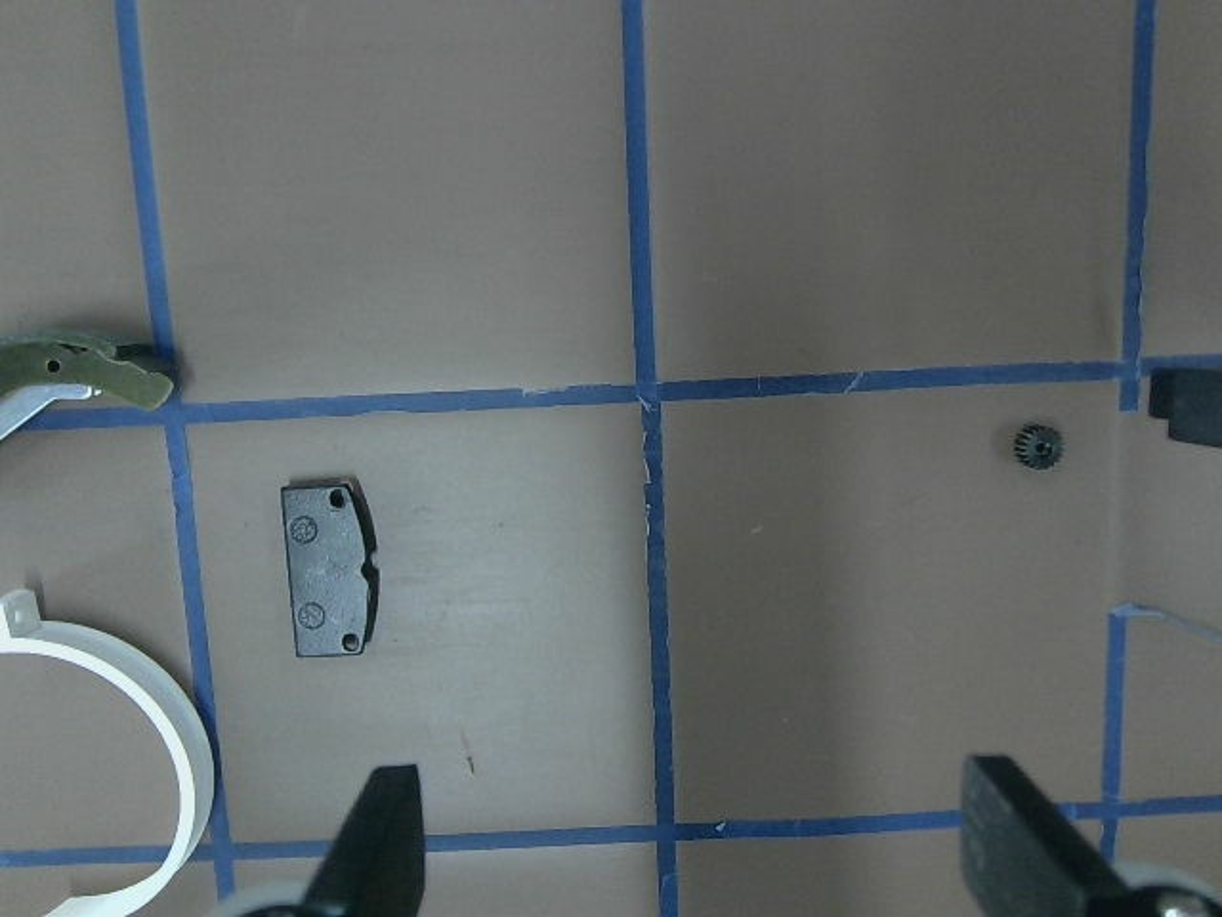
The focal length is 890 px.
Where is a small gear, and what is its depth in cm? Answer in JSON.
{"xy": [1037, 444], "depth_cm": 44.7}
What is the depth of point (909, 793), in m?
0.478
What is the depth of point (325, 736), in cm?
47.3
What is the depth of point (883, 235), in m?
0.435
